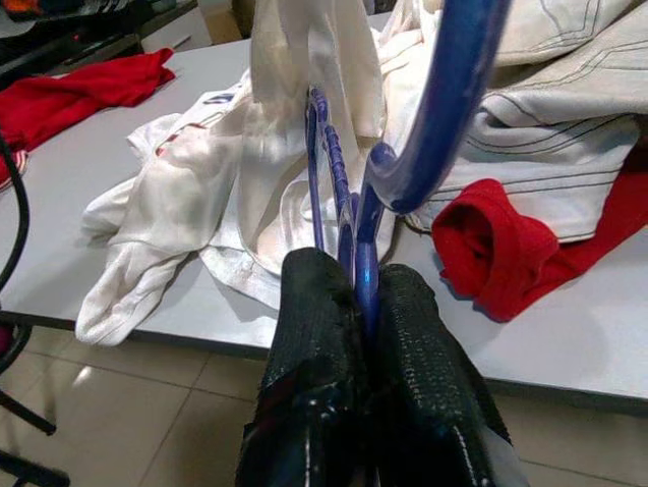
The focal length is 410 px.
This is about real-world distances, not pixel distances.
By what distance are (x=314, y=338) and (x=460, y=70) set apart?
0.042 metres

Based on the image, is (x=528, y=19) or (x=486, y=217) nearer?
(x=486, y=217)

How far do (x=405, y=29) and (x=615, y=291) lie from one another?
0.259 meters

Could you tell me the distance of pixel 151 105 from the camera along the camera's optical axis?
25.79 inches

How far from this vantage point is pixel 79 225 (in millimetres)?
408

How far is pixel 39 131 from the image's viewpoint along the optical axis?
65.4 centimetres

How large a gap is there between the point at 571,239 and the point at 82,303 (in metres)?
0.317

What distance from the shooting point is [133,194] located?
1.117ft

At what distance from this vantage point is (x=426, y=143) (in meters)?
0.054

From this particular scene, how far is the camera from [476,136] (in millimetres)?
228

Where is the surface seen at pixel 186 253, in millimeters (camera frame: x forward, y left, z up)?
(327, 110, -8)

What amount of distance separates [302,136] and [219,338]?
13.8cm

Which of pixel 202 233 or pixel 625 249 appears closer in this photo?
pixel 625 249

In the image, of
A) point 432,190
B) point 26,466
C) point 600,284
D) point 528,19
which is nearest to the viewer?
point 432,190

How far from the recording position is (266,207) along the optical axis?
261 mm

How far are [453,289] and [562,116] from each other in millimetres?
109

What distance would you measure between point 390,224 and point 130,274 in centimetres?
19.1

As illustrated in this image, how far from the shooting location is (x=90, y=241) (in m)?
0.381

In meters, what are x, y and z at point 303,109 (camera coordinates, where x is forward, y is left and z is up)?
(0.236, 0.012, 0.077)

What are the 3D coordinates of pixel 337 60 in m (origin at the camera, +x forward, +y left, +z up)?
(0.182, -0.006, 0.081)

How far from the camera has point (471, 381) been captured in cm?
6.2

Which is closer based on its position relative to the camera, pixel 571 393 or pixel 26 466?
pixel 571 393

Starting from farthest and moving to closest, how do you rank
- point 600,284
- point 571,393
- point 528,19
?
point 528,19 > point 600,284 > point 571,393
